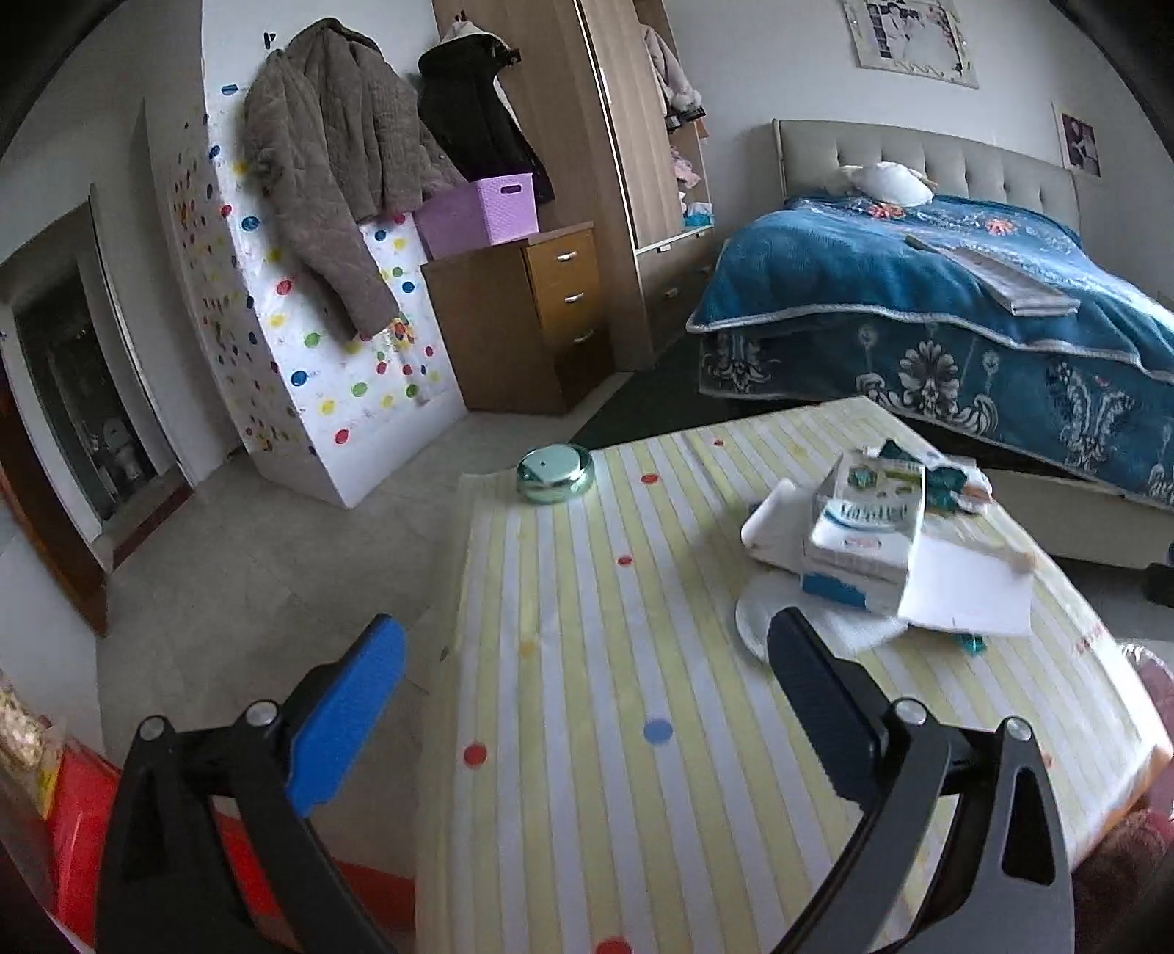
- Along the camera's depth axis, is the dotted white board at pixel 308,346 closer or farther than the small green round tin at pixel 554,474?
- Farther
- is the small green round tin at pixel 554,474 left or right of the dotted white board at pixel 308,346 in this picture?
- Right
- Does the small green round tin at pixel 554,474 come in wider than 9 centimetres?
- No
